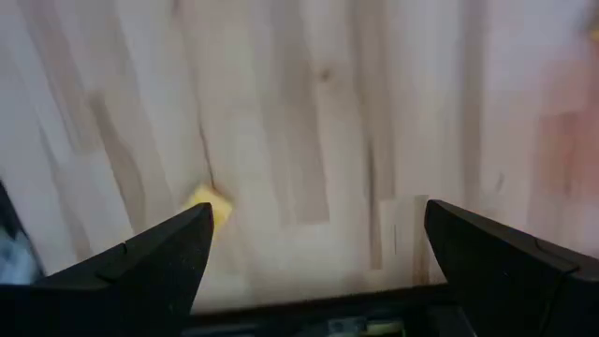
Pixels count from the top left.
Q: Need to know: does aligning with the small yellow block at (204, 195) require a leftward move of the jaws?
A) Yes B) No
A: A
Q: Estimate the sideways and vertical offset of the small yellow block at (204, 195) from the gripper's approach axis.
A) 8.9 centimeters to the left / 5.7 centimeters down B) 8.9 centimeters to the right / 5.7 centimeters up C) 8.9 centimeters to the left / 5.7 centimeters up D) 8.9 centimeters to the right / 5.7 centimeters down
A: A
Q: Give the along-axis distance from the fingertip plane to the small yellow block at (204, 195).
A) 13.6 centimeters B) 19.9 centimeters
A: A
